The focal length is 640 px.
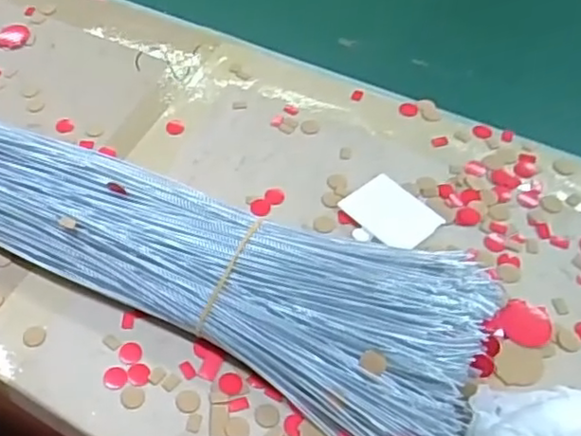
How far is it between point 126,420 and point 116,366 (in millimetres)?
34

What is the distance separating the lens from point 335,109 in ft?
1.70

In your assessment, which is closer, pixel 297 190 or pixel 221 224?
pixel 221 224

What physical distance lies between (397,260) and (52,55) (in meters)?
0.34

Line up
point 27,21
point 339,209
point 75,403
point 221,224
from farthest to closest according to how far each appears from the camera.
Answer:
point 27,21
point 339,209
point 221,224
point 75,403

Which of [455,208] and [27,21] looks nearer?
[455,208]

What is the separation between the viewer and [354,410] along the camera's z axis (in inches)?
13.95

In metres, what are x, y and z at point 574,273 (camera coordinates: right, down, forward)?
(0.179, 0.037, 0.444)

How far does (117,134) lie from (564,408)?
1.136 ft

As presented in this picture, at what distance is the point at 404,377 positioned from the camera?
35.3cm

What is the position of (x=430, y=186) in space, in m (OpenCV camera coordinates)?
(0.096, -0.021, 0.475)

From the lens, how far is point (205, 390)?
0.37 m

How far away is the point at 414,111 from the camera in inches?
20.42

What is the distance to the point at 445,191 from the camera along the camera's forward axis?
1.553 feet

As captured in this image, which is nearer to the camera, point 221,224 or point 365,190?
point 221,224

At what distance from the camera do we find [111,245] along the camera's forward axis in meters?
0.38

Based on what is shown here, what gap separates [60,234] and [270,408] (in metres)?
0.17

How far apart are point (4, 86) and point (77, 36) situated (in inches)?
3.21

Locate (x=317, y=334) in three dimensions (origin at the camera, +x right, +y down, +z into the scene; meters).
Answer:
(0.014, 0.066, 0.366)

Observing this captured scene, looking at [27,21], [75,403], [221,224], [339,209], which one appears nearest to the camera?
[75,403]

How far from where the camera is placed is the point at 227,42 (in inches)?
21.82

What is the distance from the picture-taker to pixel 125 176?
16.17 inches

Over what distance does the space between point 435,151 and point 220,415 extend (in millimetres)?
255
